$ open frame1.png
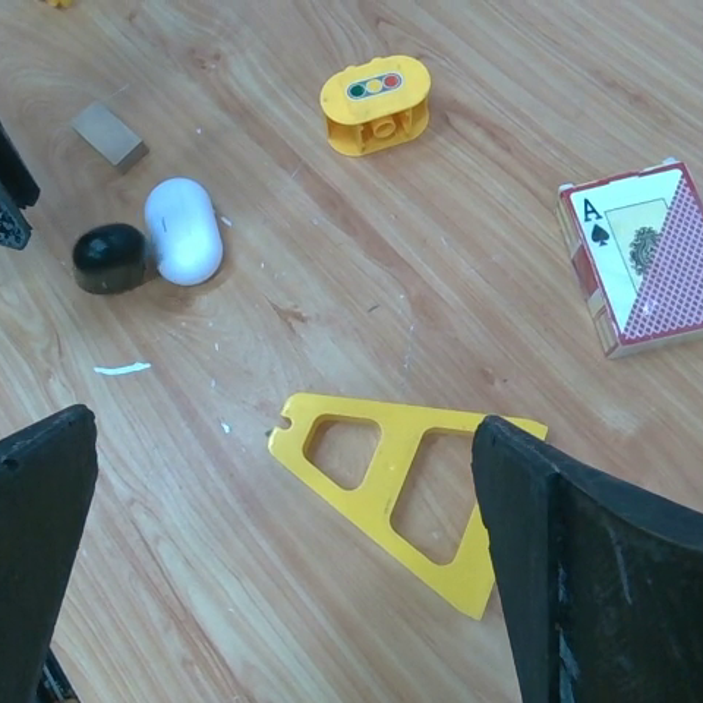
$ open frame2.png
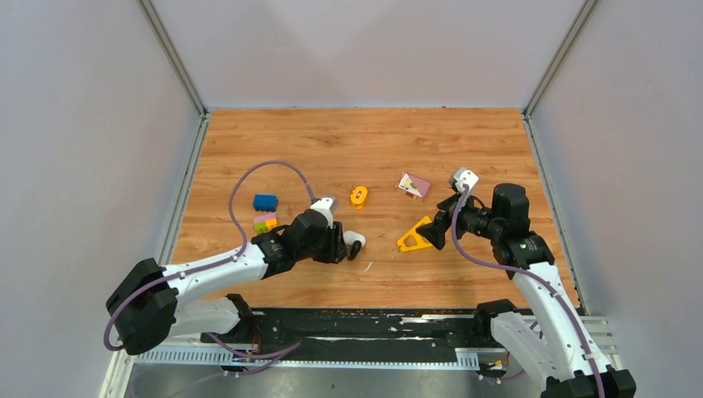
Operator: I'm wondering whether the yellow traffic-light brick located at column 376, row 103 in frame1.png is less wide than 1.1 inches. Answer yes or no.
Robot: No
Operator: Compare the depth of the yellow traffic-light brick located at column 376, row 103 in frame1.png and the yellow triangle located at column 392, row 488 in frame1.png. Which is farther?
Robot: yellow traffic-light brick
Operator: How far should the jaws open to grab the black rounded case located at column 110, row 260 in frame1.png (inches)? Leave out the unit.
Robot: 1.6
